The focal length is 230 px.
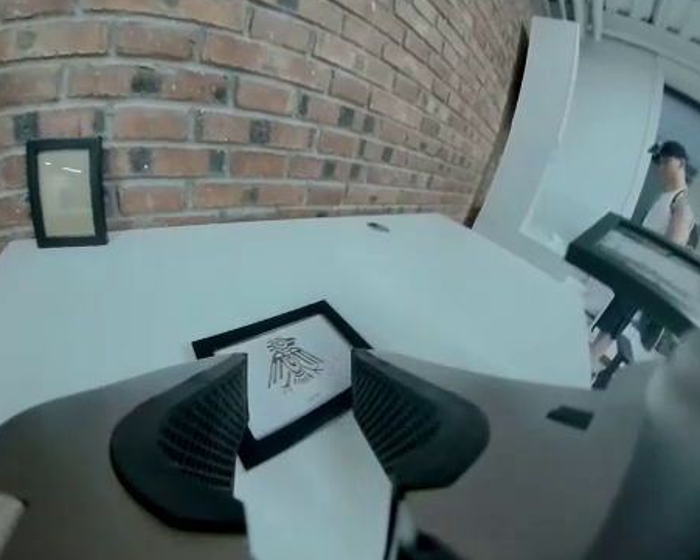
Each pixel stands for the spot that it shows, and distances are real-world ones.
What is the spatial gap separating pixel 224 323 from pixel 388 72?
23.87 inches

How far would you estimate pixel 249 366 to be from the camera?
0.606ft

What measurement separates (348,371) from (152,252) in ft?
0.98

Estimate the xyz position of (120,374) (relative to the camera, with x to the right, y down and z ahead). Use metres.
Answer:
(-0.180, 0.089, 0.133)

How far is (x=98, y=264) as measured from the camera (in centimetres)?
19.4

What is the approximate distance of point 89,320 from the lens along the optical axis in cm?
14.6

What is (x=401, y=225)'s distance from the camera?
660 millimetres

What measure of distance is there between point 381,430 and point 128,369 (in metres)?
0.20

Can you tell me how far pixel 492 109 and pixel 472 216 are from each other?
0.68 meters

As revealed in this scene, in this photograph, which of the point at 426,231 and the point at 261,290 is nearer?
the point at 261,290

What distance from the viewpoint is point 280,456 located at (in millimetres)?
150

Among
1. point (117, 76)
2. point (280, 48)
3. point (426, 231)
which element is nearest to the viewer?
point (117, 76)

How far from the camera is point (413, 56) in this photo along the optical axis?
1.449ft

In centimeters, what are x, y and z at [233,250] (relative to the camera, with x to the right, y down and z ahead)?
(-17.5, -4.2, 32.4)

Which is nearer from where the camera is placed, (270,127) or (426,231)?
(270,127)

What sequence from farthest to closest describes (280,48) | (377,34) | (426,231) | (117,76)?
(426,231) → (377,34) → (280,48) → (117,76)

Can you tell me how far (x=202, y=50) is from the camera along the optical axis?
0.19m

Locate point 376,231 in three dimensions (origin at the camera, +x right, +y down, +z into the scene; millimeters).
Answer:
(65, -113, 560)

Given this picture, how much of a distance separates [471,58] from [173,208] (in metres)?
1.04

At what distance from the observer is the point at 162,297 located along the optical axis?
210mm

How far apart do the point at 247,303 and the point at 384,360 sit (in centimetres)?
20.6

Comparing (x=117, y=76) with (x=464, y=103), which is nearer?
(x=117, y=76)

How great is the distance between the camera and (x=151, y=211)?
0.28m
